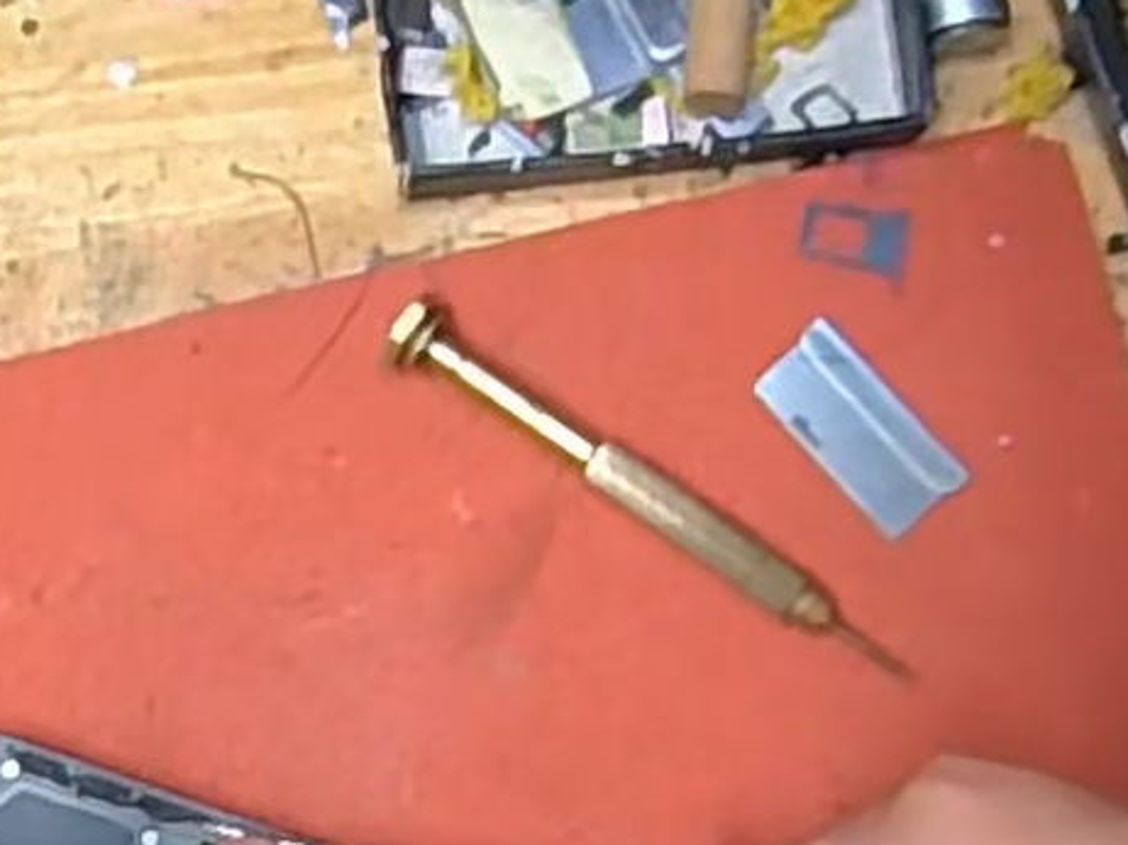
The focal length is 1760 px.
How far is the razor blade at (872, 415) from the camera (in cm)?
31.6
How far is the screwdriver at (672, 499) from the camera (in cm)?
30.9
